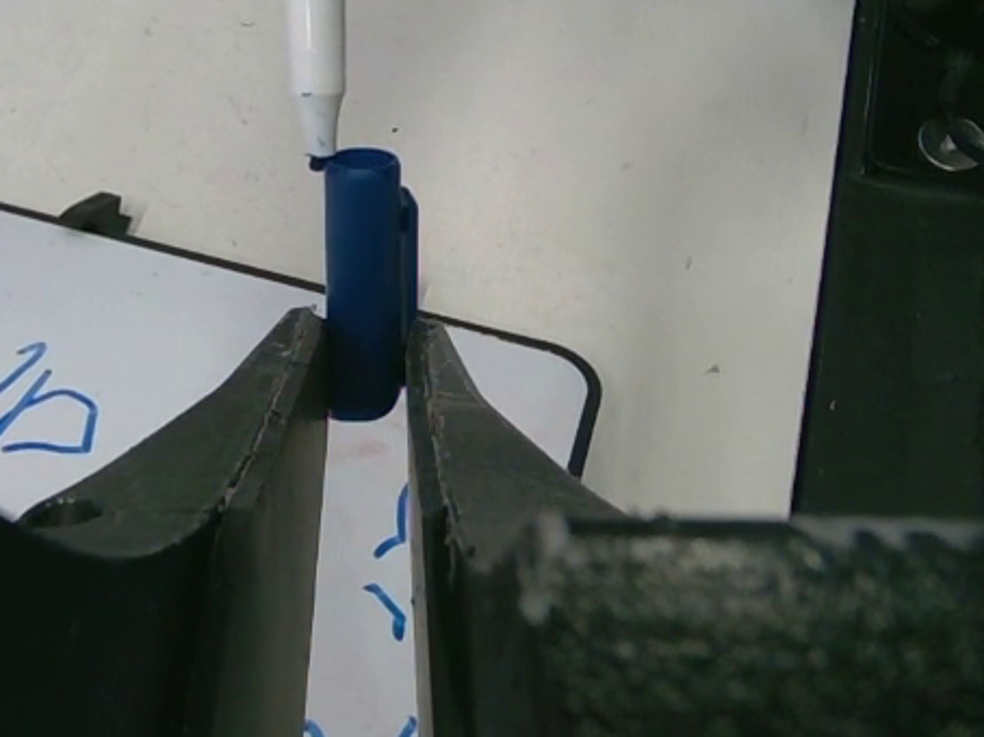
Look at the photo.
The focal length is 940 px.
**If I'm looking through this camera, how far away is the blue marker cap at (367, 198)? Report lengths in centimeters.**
13.5 cm

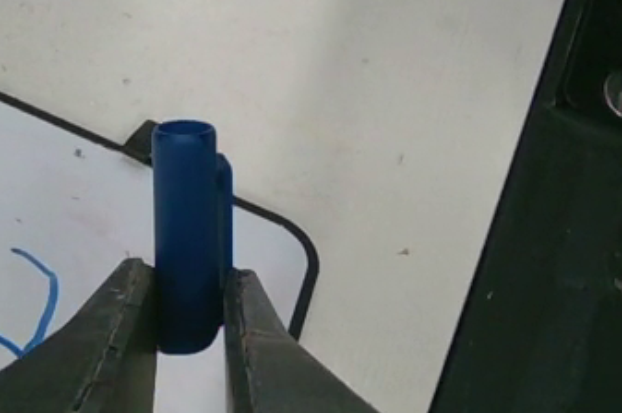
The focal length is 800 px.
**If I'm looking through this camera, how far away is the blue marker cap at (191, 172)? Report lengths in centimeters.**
13.6 cm

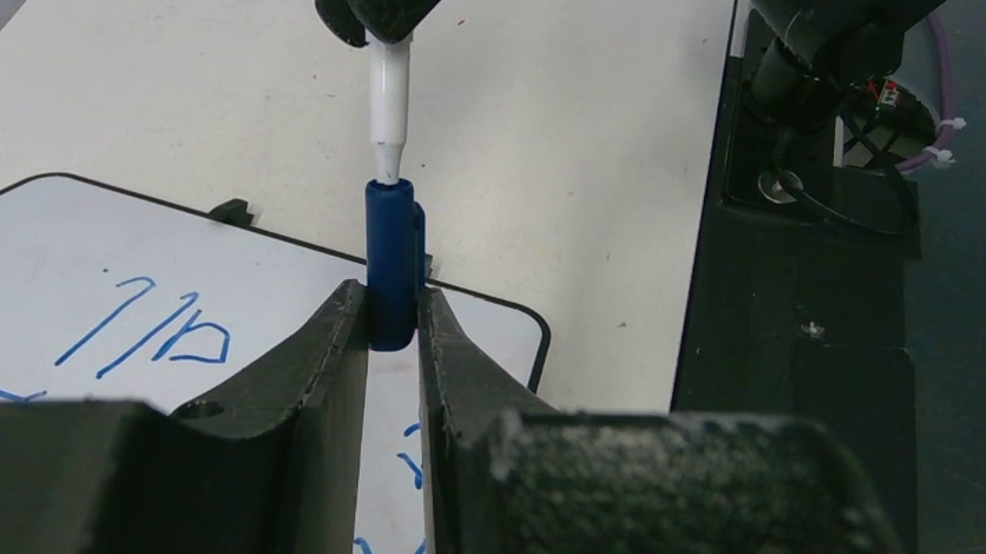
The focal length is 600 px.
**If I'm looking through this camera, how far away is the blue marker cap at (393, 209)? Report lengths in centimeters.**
13.5 cm

